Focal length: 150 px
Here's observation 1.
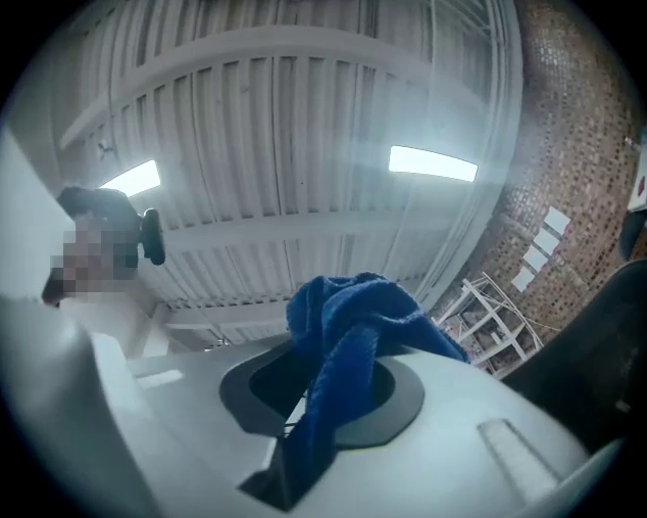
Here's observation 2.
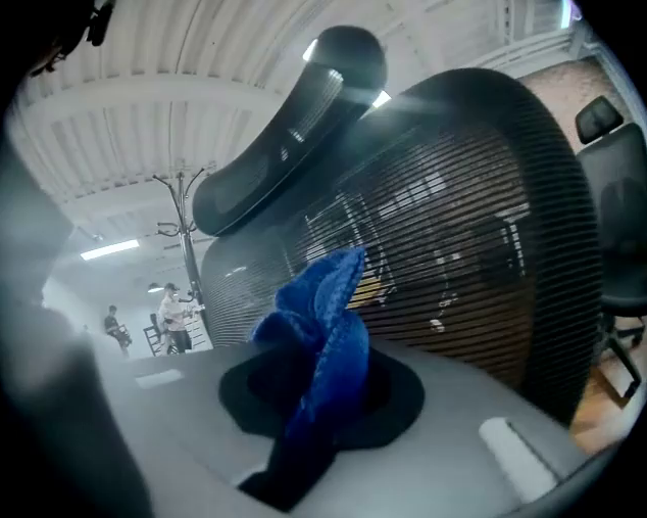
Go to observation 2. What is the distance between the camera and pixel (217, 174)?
0.23 m

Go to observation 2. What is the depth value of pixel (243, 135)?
1.59 m

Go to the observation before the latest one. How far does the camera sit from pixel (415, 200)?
1.71 m

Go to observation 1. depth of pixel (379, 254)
2.34 m

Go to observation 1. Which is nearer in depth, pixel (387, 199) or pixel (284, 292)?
Pixel (387, 199)

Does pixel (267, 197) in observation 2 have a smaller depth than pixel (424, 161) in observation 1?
Yep

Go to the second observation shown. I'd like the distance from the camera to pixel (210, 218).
0.23 m

